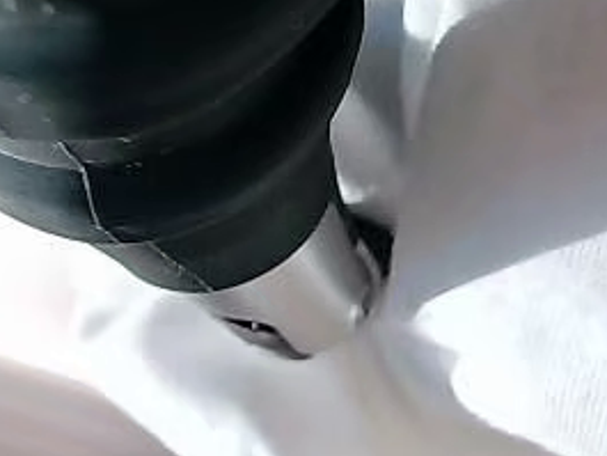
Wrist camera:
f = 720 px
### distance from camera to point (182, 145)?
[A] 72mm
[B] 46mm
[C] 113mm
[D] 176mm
A

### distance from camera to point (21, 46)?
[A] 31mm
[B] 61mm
B

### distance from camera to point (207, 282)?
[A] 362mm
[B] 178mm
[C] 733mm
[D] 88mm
D

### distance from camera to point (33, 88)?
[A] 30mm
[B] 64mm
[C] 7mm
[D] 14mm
B

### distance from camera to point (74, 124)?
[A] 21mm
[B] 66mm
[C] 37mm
B

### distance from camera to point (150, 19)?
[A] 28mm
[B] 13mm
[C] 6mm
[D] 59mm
D

